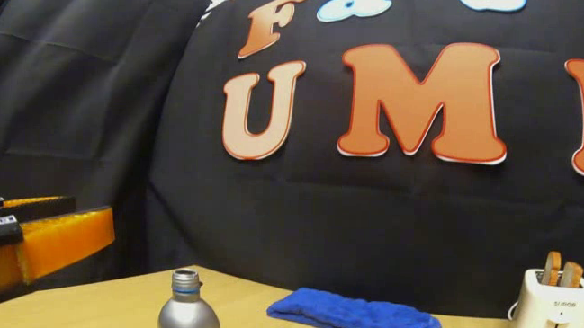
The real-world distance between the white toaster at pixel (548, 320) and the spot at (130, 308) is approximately thirty-four inches.
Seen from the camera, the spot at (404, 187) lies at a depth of twenty-four inches.
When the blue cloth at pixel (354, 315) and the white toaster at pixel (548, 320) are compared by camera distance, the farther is the blue cloth.
